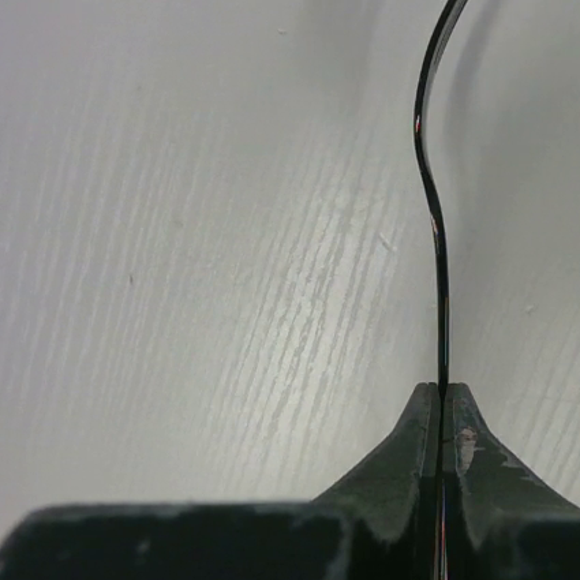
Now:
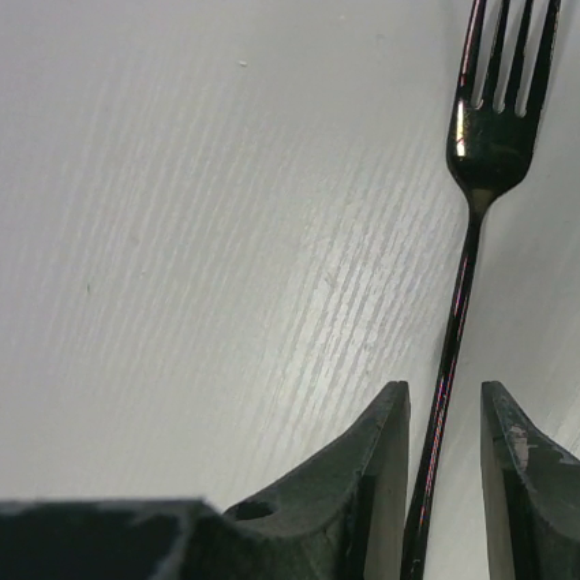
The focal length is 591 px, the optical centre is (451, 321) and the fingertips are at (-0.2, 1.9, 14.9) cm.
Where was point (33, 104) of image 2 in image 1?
[56, 91]
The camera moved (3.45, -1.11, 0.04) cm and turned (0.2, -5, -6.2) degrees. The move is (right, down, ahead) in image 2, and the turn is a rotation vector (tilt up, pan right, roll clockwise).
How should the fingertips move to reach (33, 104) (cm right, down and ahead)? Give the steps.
Same point in image 1: (56, 91)
Lens distortion: small
Without the rotation = (56, 91) rotated by (-0.2, 5, 6.2) degrees = (152, 68)
Disparity in x = 152 - 33 = 119 px
Pixels from centre = 152 - 451 = -299 px
Depth = (focal length * move right - pixels from centre * move ahead) / disparity = (591 * 3.45 - (-299) * 0.04) / 119 = (2038.95 - (-11.96)) / 119 = 2050.91 / 119 = 17.2 cm
Right of the camera ~ -12.3 cm
Down from the camera ~ -6.4 cm
Offset = (right, down, depth) - fingertips = (-12.3, -6.4, 17.2) - (-0.2, 1.9, 14.9) = (-12.1, -8.3, 2.3) cm
Is that point where the fingertips would close? no
